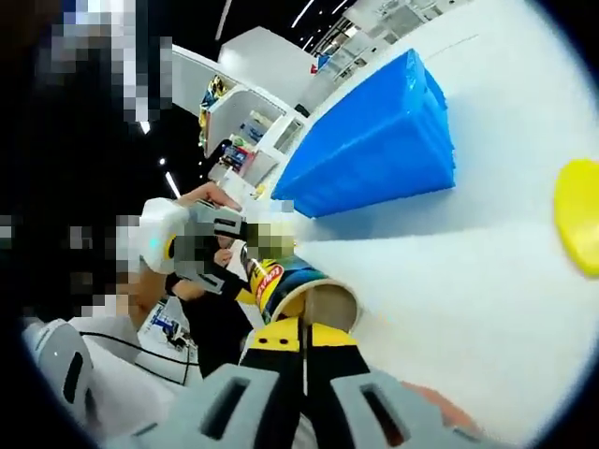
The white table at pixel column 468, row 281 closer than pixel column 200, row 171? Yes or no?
Yes
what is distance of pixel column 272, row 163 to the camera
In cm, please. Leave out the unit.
107.5
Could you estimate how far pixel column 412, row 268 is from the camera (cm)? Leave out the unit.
12.3
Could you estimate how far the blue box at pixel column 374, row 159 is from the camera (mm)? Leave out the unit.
132
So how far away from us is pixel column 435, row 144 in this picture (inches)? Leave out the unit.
4.0
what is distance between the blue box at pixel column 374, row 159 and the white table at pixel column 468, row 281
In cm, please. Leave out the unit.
10.4
